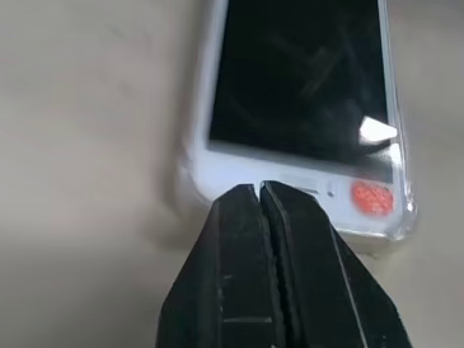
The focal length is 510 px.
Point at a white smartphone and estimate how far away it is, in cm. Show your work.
Pixel: (294, 104)
Edges: (200, 58), (395, 94)
Apparent span = sqrt((395 - 200)**2 + (94 - 58)**2) = 198 px
Actual span ~ 5.6 cm
Depth = focal length * actual span / apparent span = 510 * 5.6 / 198 = 14.4 cm
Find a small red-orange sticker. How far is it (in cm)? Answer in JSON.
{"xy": [373, 198], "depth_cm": 12.1}
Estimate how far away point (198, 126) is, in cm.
12.6
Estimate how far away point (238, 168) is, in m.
0.120
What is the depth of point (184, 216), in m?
0.115
